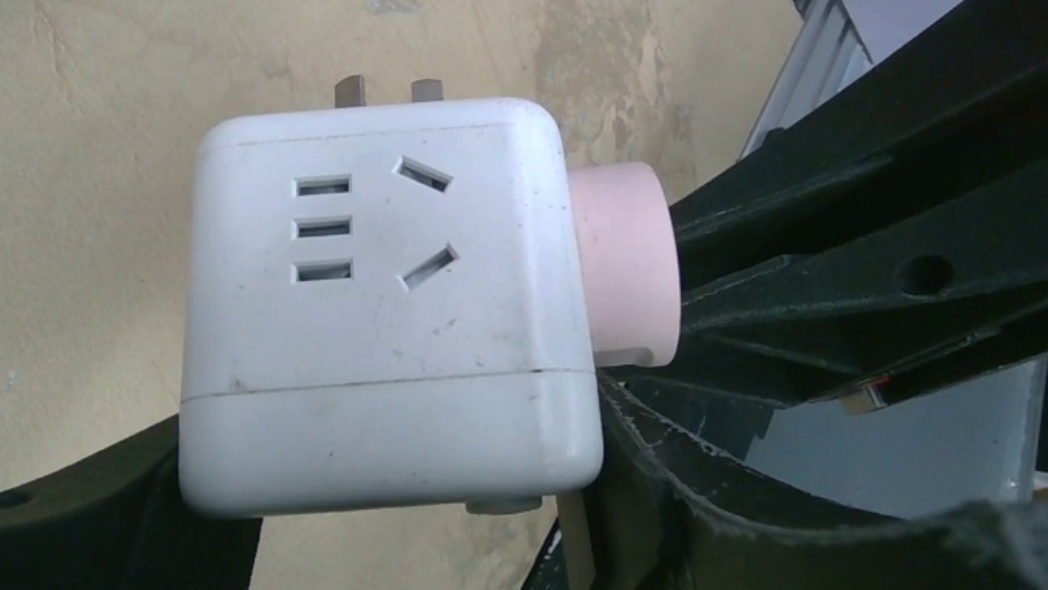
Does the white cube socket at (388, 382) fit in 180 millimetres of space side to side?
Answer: yes
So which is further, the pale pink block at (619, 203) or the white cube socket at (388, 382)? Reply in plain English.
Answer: The pale pink block is the more distant one.
